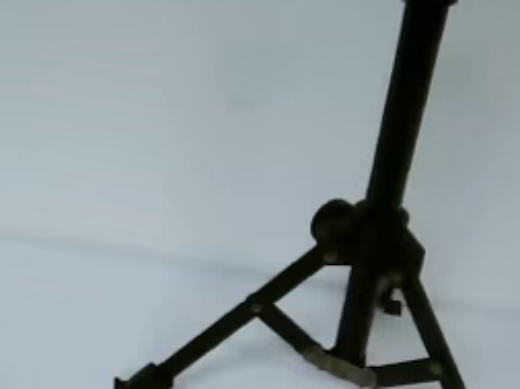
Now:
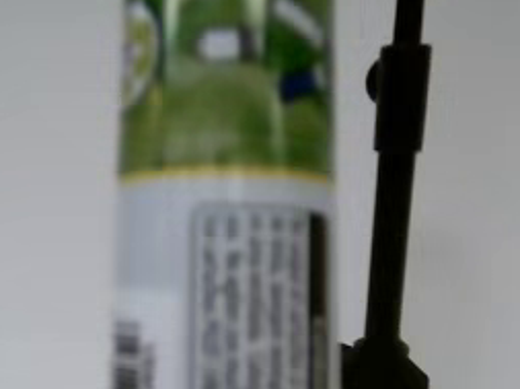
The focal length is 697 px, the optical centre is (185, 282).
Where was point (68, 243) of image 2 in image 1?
[51, 47]
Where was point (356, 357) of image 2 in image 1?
[354, 222]
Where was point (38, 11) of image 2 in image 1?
out of view
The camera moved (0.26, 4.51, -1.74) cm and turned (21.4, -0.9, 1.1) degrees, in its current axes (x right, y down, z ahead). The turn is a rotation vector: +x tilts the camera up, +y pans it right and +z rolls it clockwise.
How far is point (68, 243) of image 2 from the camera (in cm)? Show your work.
Match in image 1: (51, 47)
Lens distortion: small
With the camera's turn undone = (51, 47) rotated by (-21.4, 0.9, -1.1) degrees = (67, 318)
Parallax in y = 318 - 243 = 75 px
Pixels from centre = 318 - 282 = 36 px
Depth = (focal length × move down - pixels from centre × move ahead) / parallax = (697 × 4.51 - 36 × (-1.74)) / 75 = (3143.47 - (-62.64)) / 75 = 3206.11 / 75 = 42.7 cm
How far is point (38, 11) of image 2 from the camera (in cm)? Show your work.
Match in image 1: out of view, so can't triangulate
Depth by eye ≈ 40.1 cm
